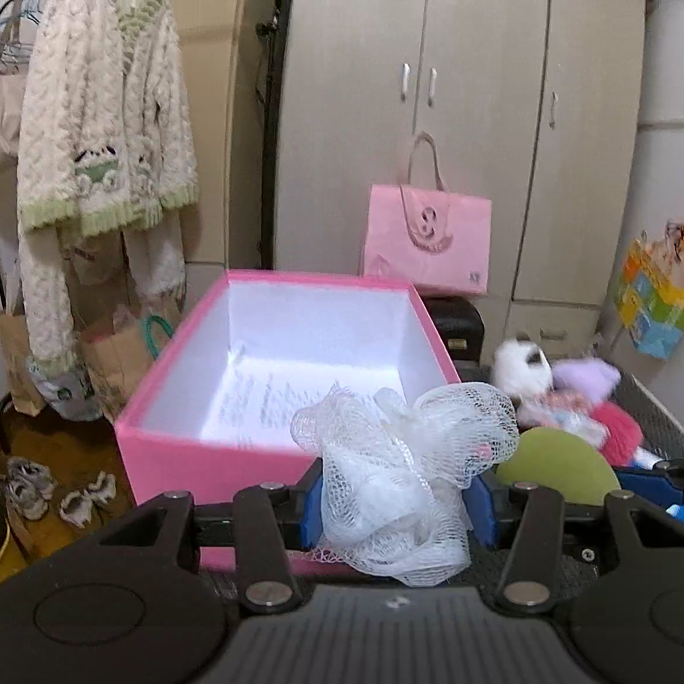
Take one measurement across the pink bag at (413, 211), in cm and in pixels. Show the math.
Actual span ≈ 31.3 cm
Opposite edges: (369, 206), (490, 221)
Span in the image = √((490 - 369)² + (221 - 206)²) = 122 px
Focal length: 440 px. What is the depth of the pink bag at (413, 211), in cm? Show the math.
Depth = focal length × actual span / span in the image = 440 × 31.3 / 122 = 112.9 cm
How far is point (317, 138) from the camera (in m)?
1.020
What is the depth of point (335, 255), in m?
1.174
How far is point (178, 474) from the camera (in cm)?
20.8
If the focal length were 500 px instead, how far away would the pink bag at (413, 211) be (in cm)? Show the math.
Depth = focal length × actual span / span in the image = 500 × 31.3 / 122 = 128.3 cm
